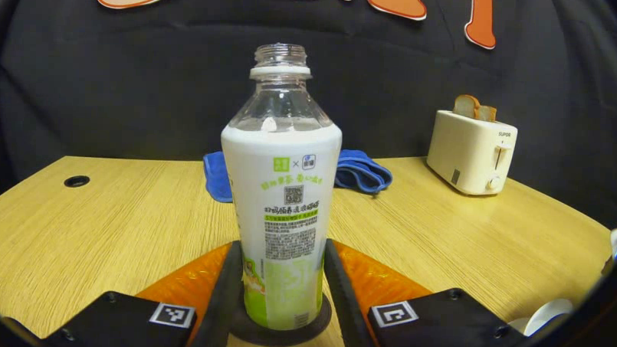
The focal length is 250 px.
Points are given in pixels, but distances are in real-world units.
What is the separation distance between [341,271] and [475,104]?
0.48 meters

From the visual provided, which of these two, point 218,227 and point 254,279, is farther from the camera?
point 218,227

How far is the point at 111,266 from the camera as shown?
17.2 centimetres

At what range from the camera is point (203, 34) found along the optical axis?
1.054 feet

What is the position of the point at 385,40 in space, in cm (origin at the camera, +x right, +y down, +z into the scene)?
(15.8, -28.2, 39.3)

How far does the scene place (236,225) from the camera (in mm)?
290

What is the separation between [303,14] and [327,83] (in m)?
0.15

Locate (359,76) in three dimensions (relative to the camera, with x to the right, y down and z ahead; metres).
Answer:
(0.101, -0.204, 0.425)

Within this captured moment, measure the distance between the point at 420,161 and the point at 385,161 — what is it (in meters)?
0.11

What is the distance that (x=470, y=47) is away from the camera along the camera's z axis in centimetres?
44.1

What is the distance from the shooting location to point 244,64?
37.0 centimetres

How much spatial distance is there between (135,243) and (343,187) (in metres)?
0.33

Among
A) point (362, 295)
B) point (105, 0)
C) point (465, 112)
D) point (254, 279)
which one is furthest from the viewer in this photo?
point (465, 112)

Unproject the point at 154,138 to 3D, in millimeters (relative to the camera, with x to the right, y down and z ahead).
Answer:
(-301, -70, 408)

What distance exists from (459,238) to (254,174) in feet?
1.02

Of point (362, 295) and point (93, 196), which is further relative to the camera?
point (93, 196)

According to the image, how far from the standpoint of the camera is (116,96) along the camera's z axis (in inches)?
13.30

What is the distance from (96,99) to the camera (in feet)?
1.07

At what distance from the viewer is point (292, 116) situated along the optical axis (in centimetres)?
9.6

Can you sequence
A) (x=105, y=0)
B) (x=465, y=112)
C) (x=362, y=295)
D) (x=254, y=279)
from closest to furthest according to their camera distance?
(x=362, y=295)
(x=254, y=279)
(x=105, y=0)
(x=465, y=112)

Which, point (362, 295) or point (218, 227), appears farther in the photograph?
point (218, 227)

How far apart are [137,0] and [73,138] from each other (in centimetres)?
36.7

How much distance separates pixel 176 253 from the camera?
0.726ft
